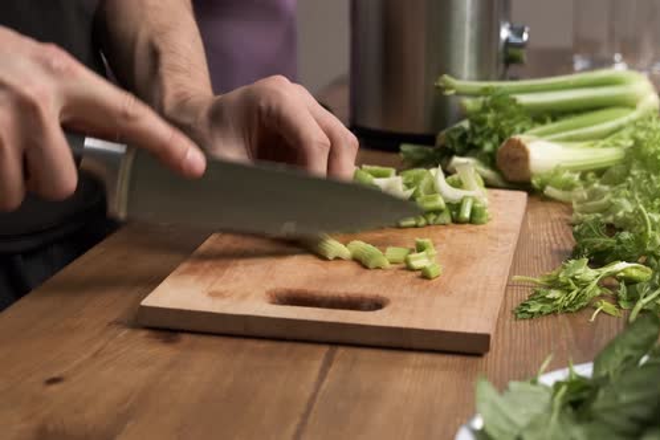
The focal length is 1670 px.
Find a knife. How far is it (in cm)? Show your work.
Location: (233, 194)
Opposite edges: (80, 167), (419, 212)
Size in the image = sqrt((419 - 80)^2 + (212 - 167)^2) = 342 px
True size ≈ 22.0 cm
Distance from the camera = focal length * true size / size in the image = 1670 * 22.0 / 342 = 107.4 cm
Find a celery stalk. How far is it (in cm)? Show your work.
Location: (540, 82)
Opposite edges: (441, 88), (643, 77)
Size in the image = sqrt((643 - 441)^2 + (88 - 77)^2) = 202 px
True size ≈ 17.5 cm
Distance from the camera = focal length * true size / size in the image = 1670 * 17.5 / 202 = 144.7 cm
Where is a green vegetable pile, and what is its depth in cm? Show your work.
Location: (378, 257)
Opposite edges: (305, 244), (441, 267)
Size in the image = sqrt((441 - 305)^2 + (267 - 244)^2) = 138 px
True size ≈ 9.1 cm
Distance from the camera = focal length * true size / size in the image = 1670 * 9.1 / 138 = 110.1 cm
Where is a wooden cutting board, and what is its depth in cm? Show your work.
Location: (347, 289)
Opposite edges: (141, 305), (506, 276)
Size in the image = sqrt((506 - 141)^2 + (305 - 276)^2) = 366 px
True size ≈ 23.1 cm
Distance from the camera = focal length * true size / size in the image = 1670 * 23.1 / 366 = 105.4 cm
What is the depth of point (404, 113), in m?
1.474
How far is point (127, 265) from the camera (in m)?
1.121
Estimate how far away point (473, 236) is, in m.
1.163
